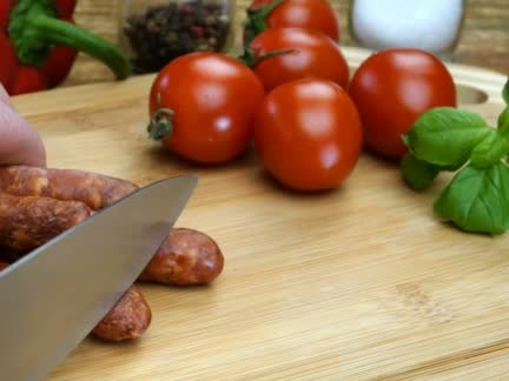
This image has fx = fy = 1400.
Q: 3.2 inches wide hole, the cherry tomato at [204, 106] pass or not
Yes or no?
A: yes
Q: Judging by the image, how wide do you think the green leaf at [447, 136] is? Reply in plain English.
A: About 0.9 inches.
